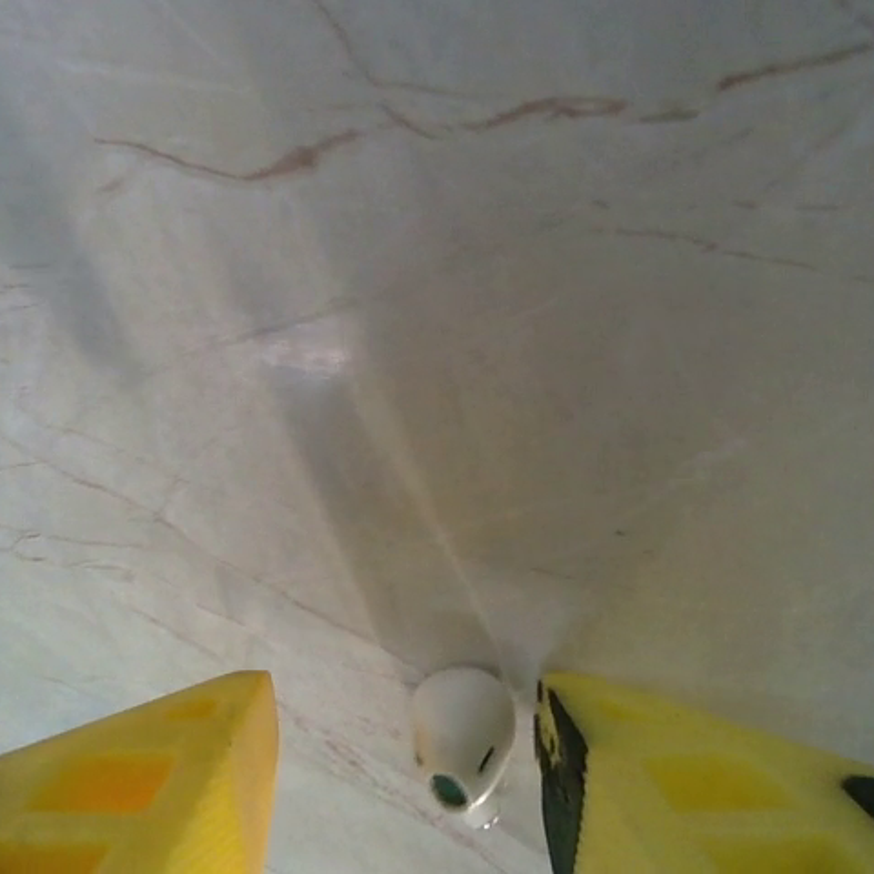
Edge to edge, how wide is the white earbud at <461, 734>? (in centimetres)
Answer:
1.3 cm
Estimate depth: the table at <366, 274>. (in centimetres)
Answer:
7.0 cm
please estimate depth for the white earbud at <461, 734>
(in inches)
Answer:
3.5 in
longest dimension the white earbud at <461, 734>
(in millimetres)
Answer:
21 mm
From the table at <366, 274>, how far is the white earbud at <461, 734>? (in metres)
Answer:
0.058 m
